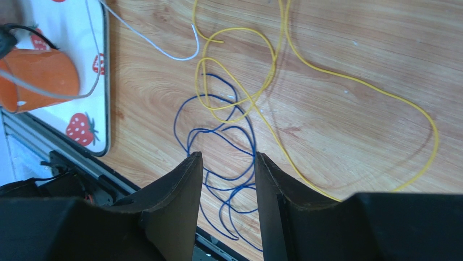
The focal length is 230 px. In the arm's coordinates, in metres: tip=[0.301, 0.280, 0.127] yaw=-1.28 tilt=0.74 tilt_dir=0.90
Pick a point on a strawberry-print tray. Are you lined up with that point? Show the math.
Strawberry-print tray: pixel (77, 118)
Spot straight below the gripper: (277, 118)
Gap right in the picture: about -0.361 m
Gap up in the picture: about -0.038 m
Picture right, in the arm's axes = (cos(yaw), sin(yaw)) = (cos(-1.28), sin(-1.28)) = (0.287, -0.958)
Picture up, in the arm's axes = (-sin(yaw), cos(yaw)) = (0.958, 0.287)
Move = gap right * picture right + gap up * picture up = -0.361 * (0.287, -0.958) + (-0.038) * (0.958, 0.287) = (-0.140, 0.335) m
New position = tip + move = (0.301, 0.280) + (-0.140, 0.335) = (0.161, 0.615) m
Distance to move = sqrt((-0.140)^2 + 0.335^2) = 0.363 m
Lined up (within 0.02 m)? 0.363 >= 0.02, so no
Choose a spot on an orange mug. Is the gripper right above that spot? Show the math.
Orange mug: pixel (44, 68)
Spot straight below the gripper: (277, 118)
Gap right in the picture: about -0.329 m
Gap up in the picture: about 0.051 m
Picture right, in the arm's axes = (cos(yaw), sin(yaw)) = (cos(-1.28), sin(-1.28)) = (0.287, -0.958)
Picture up, in the arm's axes = (-sin(yaw), cos(yaw)) = (0.958, 0.287)
Move = gap right * picture right + gap up * picture up = -0.329 * (0.287, -0.958) + 0.051 * (0.958, 0.287) = (-0.046, 0.330) m
New position = tip + move = (0.301, 0.280) + (-0.046, 0.330) = (0.255, 0.610) m
Distance to move = sqrt((-0.046)^2 + 0.330^2) = 0.333 m
Lined up (within 0.02 m)? 0.333 >= 0.02, so no
